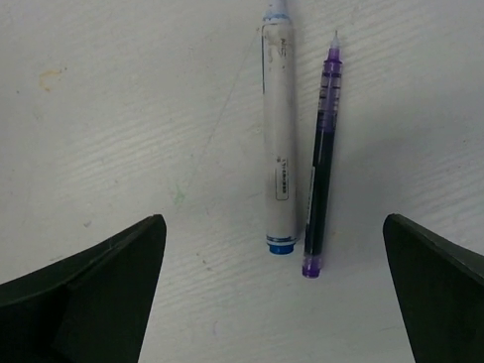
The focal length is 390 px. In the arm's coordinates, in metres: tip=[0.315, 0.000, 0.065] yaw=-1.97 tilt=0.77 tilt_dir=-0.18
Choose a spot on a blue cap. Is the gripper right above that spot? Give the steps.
Blue cap: at (275, 248)
Spot straight below the gripper: (294, 183)
Error right in the image ≈ -0.010 m
Error up in the image ≈ -0.033 m
Image right, in the arm's axes = (cos(yaw), sin(yaw)) = (cos(-1.97), sin(-1.97)) = (-0.389, -0.921)
Image up, in the arm's axes = (-sin(yaw), cos(yaw)) = (0.921, -0.389)
Move = error right * image right + error up * image up = -0.010 * (-0.389, -0.921) + (-0.033) * (0.921, -0.389) = (-0.027, 0.022) m
Target = tip + move = (0.315, 0.000) + (-0.027, 0.022) = (0.288, 0.022) m
Distance to move = sqrt((-0.027)^2 + 0.022^2) = 0.035 m
Lined up (within 0.02 m)? 0.035 >= 0.02, so no
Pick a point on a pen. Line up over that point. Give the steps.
Pen: at (332, 66)
Spot straight below the gripper: (294, 183)
Error right in the image ≈ 0.017 m
Error up in the image ≈ 0.057 m
Image right, in the arm's axes = (cos(yaw), sin(yaw)) = (cos(-1.97), sin(-1.97)) = (-0.389, -0.921)
Image up, in the arm's axes = (-sin(yaw), cos(yaw)) = (0.921, -0.389)
Move = error right * image right + error up * image up = 0.017 * (-0.389, -0.921) + 0.057 * (0.921, -0.389) = (0.046, -0.038) m
Target = tip + move = (0.315, 0.000) + (0.046, -0.038) = (0.361, -0.038) m
Distance to move = sqrt(0.046^2 + (-0.038)^2) = 0.060 m
Lined up to begin with (within 0.02 m)? 0.060 >= 0.02, so no
